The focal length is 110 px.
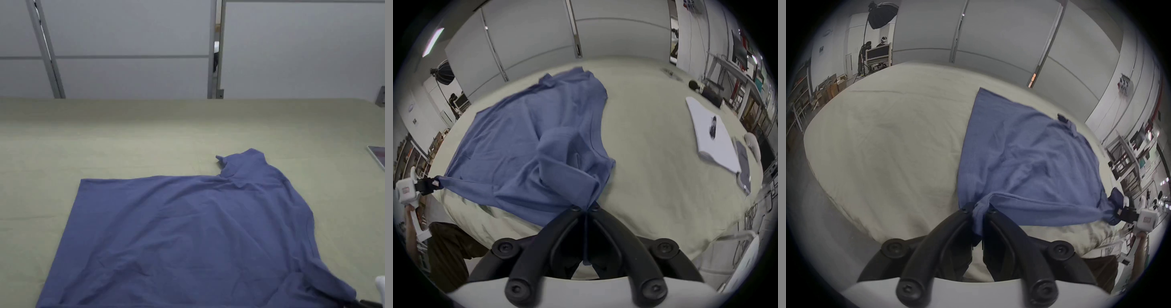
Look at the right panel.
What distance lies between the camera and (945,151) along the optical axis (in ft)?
0.636

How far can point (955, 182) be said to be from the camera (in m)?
0.171

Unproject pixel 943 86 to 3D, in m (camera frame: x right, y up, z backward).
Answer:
(-0.124, 0.242, -0.351)

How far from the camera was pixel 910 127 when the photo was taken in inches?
8.00

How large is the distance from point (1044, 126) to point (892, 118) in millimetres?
435

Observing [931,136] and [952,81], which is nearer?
[931,136]

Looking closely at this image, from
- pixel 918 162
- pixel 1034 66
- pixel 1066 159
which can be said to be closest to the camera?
pixel 918 162

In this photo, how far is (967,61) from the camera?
1.048 m

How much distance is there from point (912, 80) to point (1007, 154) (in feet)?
1.505

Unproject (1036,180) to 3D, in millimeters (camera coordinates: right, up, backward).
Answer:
(105, -47, -187)

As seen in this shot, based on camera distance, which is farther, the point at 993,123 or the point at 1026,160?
the point at 993,123

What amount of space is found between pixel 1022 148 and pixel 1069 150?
0.185m

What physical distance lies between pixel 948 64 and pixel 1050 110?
0.822m

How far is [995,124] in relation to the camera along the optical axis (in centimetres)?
27.1

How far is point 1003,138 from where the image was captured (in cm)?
22.6

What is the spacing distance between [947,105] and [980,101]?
0.332 ft

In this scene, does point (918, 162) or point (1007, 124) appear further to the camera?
point (1007, 124)

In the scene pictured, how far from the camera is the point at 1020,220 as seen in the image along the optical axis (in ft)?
0.481

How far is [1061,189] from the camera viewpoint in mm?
189

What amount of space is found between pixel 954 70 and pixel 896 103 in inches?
19.15

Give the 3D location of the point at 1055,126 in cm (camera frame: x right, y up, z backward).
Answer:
(30.2, 11.0, -37.1)

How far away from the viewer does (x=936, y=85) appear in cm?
35.1

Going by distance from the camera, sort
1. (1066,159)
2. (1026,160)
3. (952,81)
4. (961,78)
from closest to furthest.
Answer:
(1026,160)
(1066,159)
(952,81)
(961,78)
